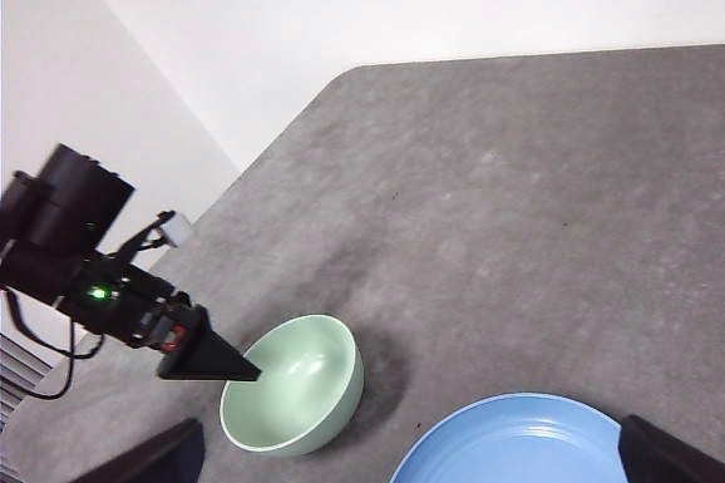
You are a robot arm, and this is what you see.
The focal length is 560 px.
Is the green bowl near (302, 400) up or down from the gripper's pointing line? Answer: down
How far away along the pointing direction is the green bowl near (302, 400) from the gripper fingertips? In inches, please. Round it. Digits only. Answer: 14
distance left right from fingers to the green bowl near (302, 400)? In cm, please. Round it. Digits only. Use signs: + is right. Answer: -10
